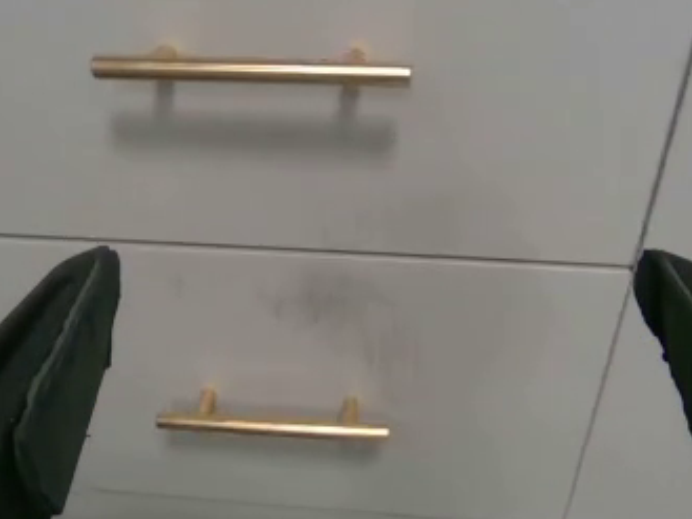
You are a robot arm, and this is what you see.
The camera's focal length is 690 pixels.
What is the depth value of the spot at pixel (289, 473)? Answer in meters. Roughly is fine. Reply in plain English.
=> Looking through the camera, the spot at pixel (289, 473) is about 0.51 meters away.
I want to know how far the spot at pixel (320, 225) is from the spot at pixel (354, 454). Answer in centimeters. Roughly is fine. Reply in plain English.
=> In the real scene, the spot at pixel (320, 225) and the spot at pixel (354, 454) are separated by 19 centimeters, point to point.
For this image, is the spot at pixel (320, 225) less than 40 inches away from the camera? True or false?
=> True.
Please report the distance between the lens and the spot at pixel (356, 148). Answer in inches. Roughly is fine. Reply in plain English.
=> Relative to the camera, the spot at pixel (356, 148) sits at a depth of 15 inches.
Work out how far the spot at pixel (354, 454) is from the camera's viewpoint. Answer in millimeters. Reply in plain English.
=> The spot at pixel (354, 454) has a depth from the camera of 497 millimeters.
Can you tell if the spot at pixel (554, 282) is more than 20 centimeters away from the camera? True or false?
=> True.
